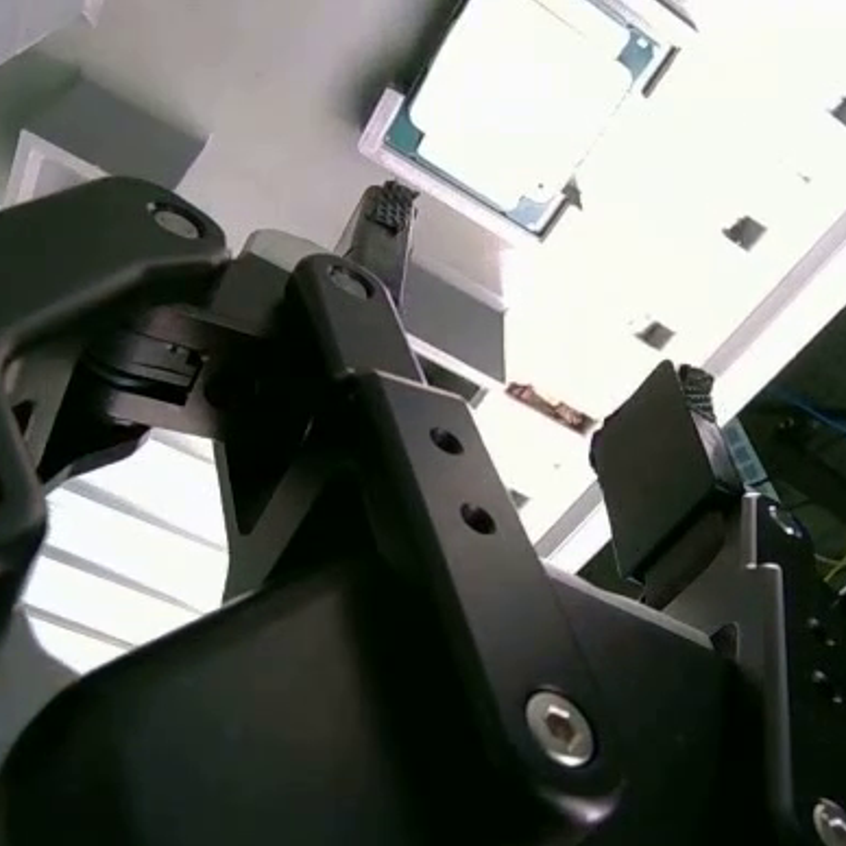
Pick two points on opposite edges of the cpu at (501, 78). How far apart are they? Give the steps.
True size ≈ 4.4 cm
Edges: (443, 41), (598, 139)
Apparent size = √((598 - 443)² + (139 - 41)²) = 183 px
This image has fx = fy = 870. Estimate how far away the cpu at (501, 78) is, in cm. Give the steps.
Depth = focal length × true size / apparent size = 870 × 4.4 / 183 = 20.9 cm
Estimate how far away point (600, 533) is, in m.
0.33
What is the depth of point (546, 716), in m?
0.07
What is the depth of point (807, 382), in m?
1.23
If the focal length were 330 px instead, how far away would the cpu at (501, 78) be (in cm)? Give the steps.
Depth = focal length × true size / apparent size = 330 × 4.4 / 183 = 7.9 cm
